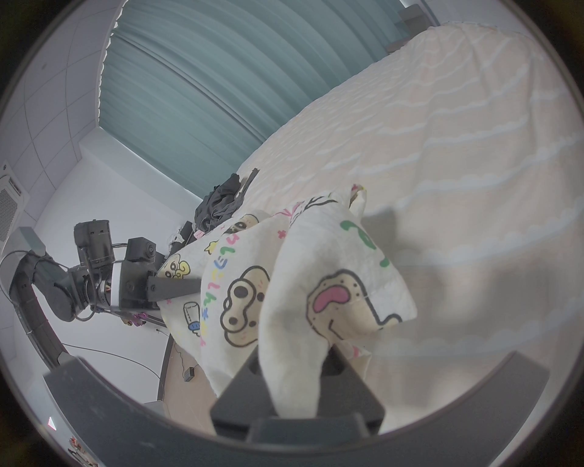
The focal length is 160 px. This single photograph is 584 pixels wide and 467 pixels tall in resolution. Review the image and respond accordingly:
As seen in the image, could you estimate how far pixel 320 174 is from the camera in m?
0.32

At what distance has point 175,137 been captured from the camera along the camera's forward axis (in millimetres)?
1468

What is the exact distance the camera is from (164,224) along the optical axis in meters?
2.04

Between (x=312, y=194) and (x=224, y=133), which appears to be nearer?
(x=312, y=194)

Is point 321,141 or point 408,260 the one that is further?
point 321,141

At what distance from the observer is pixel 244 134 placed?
56.68 inches

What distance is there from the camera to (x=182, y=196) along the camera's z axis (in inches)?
85.30

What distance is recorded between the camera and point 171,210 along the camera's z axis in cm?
204.3

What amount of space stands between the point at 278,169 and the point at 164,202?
2357 mm

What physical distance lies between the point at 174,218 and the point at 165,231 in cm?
25.5

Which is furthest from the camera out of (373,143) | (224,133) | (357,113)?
(224,133)

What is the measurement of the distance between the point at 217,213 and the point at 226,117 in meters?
1.25

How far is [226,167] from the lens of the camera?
6.091 feet

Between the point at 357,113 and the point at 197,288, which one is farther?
the point at 357,113

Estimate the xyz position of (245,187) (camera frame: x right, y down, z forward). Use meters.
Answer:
(-0.227, -0.227, 0.740)

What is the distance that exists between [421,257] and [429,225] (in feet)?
0.12

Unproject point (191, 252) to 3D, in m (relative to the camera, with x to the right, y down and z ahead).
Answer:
(-0.113, 0.020, 0.158)

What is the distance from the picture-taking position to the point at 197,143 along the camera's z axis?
156.3 cm

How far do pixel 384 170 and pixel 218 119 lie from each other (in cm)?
177.3

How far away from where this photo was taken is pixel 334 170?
0.29m

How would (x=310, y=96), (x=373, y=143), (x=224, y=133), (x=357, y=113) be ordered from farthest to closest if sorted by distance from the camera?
(x=224, y=133) → (x=310, y=96) → (x=357, y=113) → (x=373, y=143)

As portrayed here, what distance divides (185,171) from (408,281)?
104.33 inches

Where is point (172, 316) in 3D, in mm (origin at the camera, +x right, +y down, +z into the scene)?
(-127, 88, 131)
